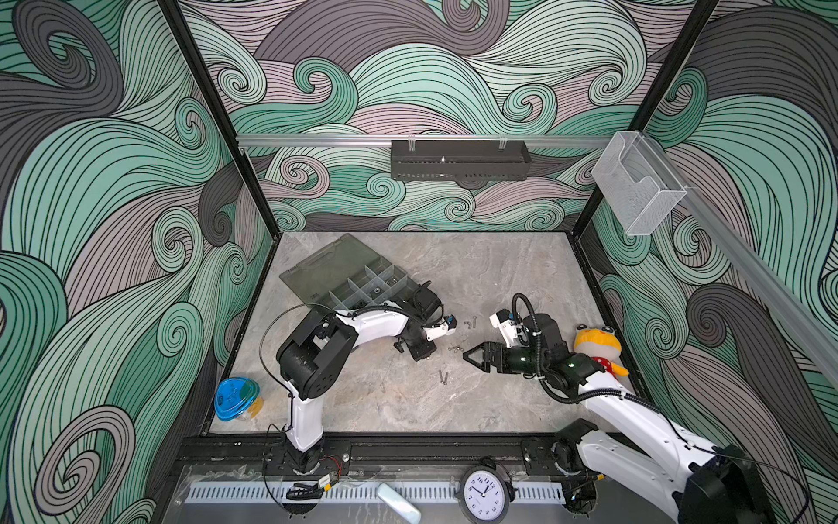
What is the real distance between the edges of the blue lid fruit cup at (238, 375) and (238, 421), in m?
0.099
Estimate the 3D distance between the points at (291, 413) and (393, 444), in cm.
32.6
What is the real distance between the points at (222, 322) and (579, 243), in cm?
130.0
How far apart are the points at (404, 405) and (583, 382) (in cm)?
45.4
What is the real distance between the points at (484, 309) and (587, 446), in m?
0.465
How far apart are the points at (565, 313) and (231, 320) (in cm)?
105.3
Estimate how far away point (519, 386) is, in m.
0.865
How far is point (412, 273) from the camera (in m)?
1.114
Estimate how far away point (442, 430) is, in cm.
79.5
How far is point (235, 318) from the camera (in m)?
1.003
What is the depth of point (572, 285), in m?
1.080
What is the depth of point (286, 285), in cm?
106.0
